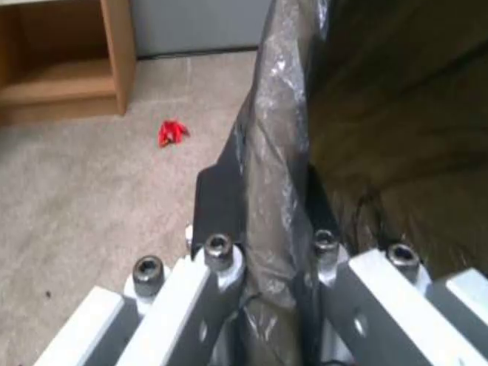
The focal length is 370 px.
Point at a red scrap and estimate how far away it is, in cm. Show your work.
Pixel: (172, 132)
Edge pixels: (158, 135), (186, 128)
Apparent size = √((186 - 158)² + (135 - 128)²) = 29 px
True size ≈ 8.1 cm
Depth = focal length × true size / apparent size = 370 × 8.1 / 29 = 103.3 cm
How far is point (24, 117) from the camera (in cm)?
113.3
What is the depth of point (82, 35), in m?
1.351
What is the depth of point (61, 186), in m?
0.915
